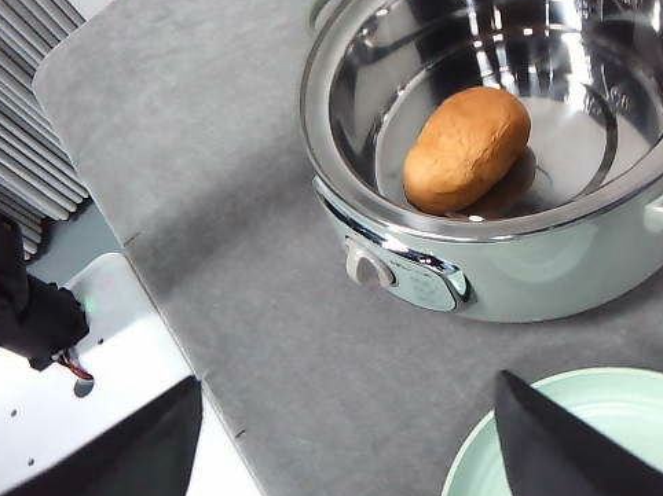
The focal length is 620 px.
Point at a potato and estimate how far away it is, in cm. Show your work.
Position in the image: (473, 138)
Endpoints: (430, 117), (495, 182)
Size in pixels = √((495 − 430)² + (182 − 117)²) = 92 px
True size ≈ 5.7 cm
Distance from the camera = focal length × true size / size in pixels = 620 × 5.7 / 92 = 38.4 cm
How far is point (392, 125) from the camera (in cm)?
46.3
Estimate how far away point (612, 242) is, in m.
0.317
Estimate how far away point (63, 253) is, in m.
1.728
